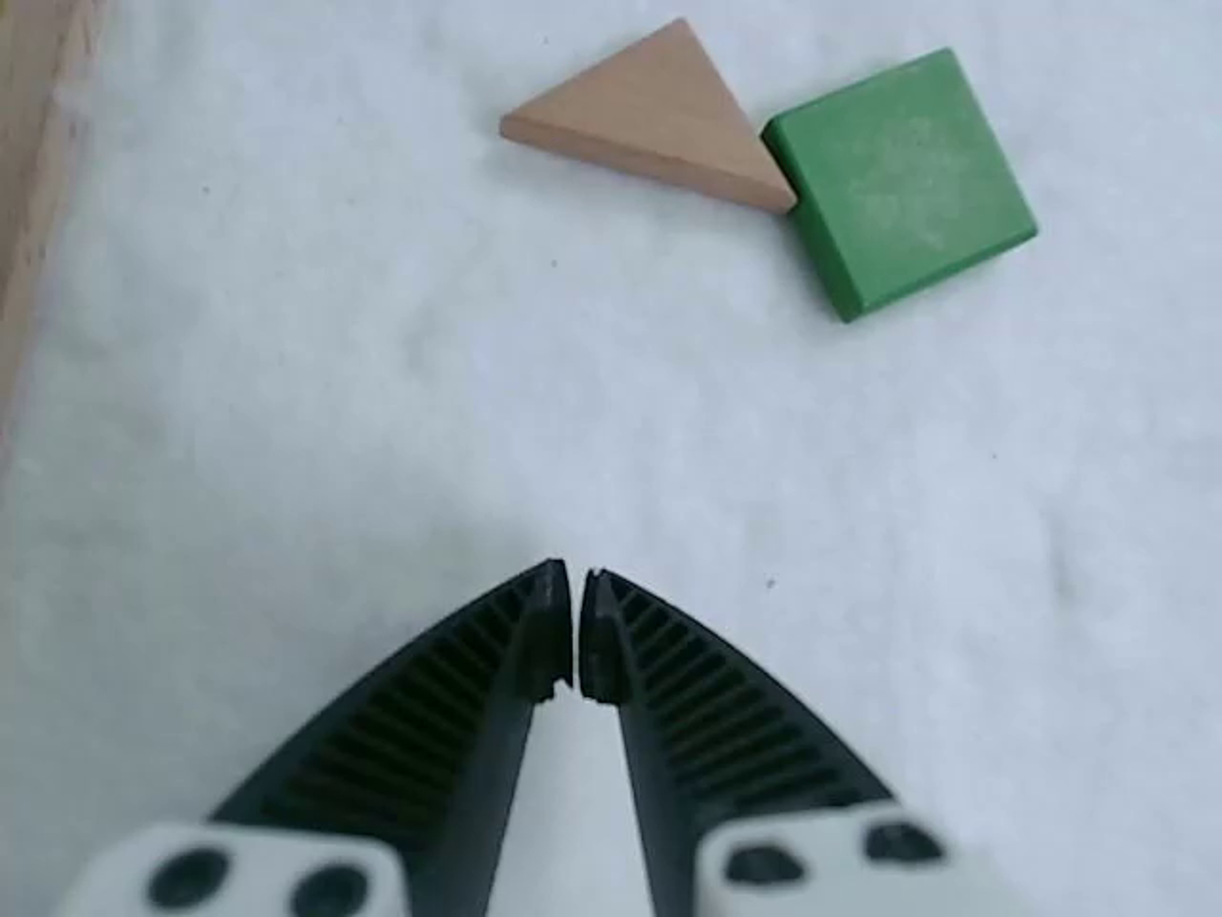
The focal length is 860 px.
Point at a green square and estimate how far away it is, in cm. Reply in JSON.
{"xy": [892, 161], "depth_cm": 14.0}
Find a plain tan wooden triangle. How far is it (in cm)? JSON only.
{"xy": [655, 113], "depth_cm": 13.5}
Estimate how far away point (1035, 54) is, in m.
0.152
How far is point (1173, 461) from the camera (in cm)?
15.2
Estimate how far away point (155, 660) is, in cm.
12.7
